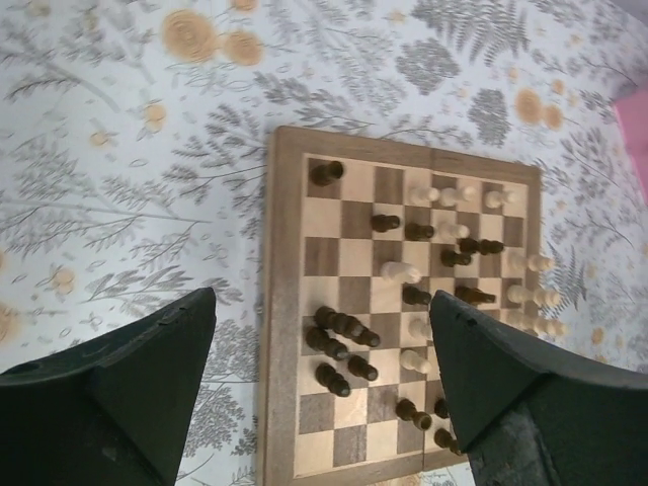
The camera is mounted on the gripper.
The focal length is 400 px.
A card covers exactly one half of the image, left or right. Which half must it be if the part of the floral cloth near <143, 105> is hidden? Left
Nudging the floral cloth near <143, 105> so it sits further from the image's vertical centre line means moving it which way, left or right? Left
